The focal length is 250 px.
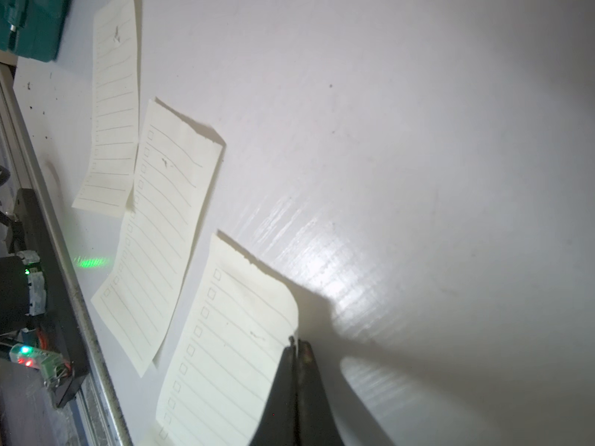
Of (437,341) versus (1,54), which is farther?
(1,54)

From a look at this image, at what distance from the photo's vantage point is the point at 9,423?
34.1 cm

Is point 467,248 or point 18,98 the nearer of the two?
point 467,248

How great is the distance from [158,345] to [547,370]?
0.561 feet

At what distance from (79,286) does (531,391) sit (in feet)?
0.964

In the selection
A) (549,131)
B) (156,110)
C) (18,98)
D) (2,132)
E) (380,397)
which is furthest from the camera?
(2,132)

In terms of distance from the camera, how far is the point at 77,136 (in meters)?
0.205

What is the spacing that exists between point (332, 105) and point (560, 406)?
9.7cm

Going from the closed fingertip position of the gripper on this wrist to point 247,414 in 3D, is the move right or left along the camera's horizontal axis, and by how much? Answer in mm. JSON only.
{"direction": "left", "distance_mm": 22}

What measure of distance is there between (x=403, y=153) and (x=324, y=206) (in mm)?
30

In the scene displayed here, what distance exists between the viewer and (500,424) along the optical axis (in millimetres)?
68

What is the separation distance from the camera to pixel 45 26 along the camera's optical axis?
205 mm

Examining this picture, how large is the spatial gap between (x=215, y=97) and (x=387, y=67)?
0.254ft

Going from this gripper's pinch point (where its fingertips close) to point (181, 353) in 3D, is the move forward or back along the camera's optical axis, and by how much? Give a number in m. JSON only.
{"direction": "forward", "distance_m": 0.041}

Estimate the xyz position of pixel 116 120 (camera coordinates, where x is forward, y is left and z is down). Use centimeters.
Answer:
(16.7, 12.4, -6.5)

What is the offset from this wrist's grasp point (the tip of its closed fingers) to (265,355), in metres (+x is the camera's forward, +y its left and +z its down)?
(0.011, 0.012, 0.004)

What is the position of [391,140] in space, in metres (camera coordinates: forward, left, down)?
(0.077, -0.029, -0.024)

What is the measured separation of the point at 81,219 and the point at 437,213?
25.8 centimetres

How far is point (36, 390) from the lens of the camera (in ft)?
0.896

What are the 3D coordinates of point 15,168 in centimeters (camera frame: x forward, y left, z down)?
(29.3, 34.1, -6.1)

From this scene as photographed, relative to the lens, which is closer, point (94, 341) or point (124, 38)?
point (124, 38)

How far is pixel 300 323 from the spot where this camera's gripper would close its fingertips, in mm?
13

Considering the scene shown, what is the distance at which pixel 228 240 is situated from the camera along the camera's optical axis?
11.5 centimetres

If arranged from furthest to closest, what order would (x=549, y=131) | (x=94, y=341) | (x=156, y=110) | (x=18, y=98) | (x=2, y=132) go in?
(x=2, y=132), (x=18, y=98), (x=94, y=341), (x=156, y=110), (x=549, y=131)

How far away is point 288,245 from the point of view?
98 millimetres

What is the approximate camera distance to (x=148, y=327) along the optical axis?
154 mm

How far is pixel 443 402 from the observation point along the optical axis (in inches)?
2.92
